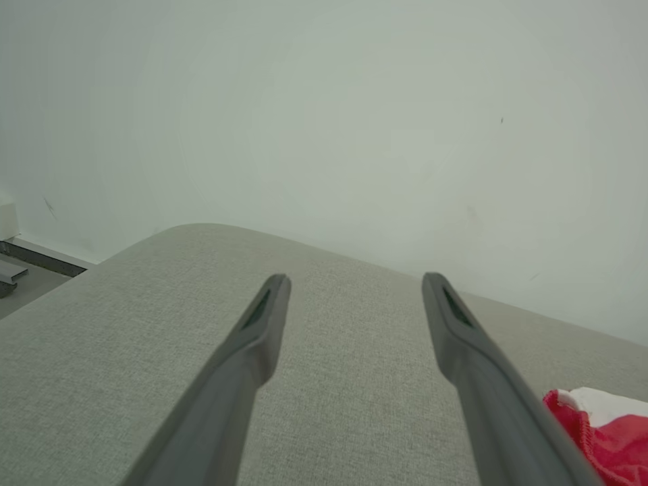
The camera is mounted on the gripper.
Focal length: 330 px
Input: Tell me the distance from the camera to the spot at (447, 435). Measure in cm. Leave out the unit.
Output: 23.1
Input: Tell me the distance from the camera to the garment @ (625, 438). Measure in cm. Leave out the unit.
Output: 20.3
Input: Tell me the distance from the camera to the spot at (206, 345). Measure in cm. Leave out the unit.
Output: 27.1
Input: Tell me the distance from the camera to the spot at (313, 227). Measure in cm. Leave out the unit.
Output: 64.2
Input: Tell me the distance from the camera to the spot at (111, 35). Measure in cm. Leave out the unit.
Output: 58.7
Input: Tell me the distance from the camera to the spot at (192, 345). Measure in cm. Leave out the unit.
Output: 26.9
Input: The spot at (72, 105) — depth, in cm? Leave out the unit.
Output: 66.0
